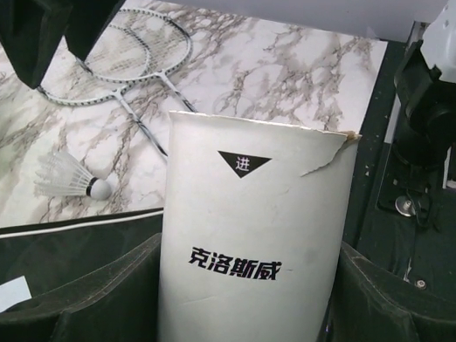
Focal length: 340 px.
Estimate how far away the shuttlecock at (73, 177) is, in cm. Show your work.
Real span ~ 4.8 cm
Edge pixels: (72, 196), (75, 158)
Apparent span = sqrt((75 - 72)**2 + (196 - 158)**2) = 38 px
Depth = focal length * real span / apparent span = 340 * 4.8 / 38 = 42.9 cm
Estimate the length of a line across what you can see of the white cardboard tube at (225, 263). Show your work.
Real span ~ 5.4 cm
Edge pixels: (161, 259), (335, 270)
Apparent span = sqrt((335 - 161)**2 + (270 - 259)**2) = 174 px
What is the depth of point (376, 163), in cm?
46.4
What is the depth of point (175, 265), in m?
0.101
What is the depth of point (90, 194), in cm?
42.7
